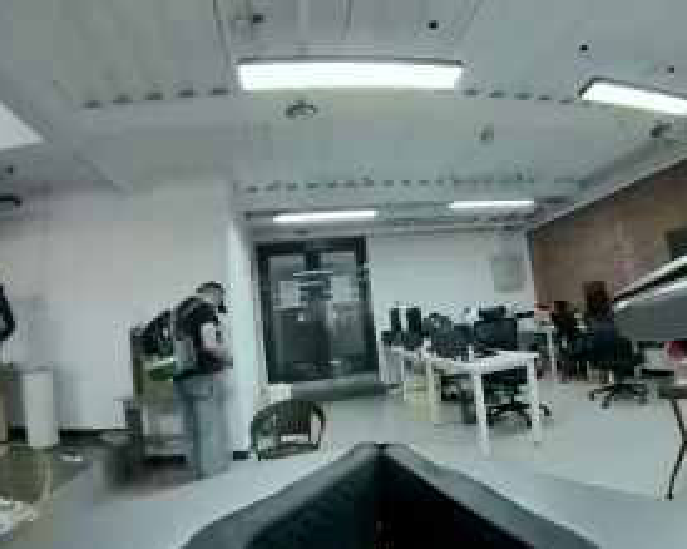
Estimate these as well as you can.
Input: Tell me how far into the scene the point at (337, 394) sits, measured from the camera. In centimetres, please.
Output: about 548.4cm
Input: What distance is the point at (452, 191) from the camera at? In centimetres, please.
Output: about 468.5cm
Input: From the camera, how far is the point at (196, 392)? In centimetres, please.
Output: about 254.7cm
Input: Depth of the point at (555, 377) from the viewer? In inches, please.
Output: about 191.2in
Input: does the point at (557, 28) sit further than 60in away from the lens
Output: yes
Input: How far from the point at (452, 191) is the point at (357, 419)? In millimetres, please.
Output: about 3120mm
